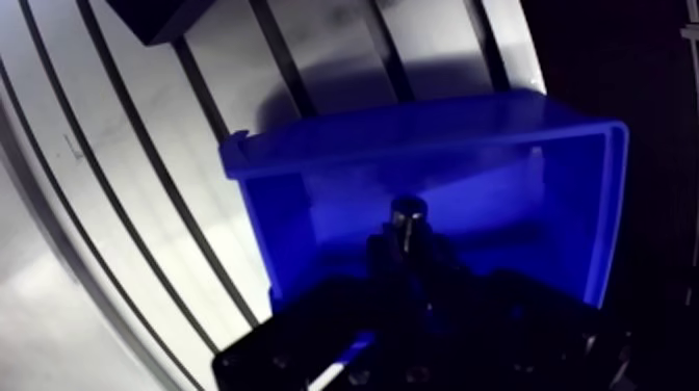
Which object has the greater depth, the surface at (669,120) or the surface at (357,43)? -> The surface at (669,120)
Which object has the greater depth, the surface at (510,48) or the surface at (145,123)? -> The surface at (145,123)
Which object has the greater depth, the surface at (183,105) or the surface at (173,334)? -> The surface at (173,334)
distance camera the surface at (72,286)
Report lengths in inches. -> 10.9 inches
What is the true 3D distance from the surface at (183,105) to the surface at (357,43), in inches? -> 4.0 inches
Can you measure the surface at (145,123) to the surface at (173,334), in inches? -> 6.9 inches
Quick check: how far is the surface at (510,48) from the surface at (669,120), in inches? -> 50.1 inches
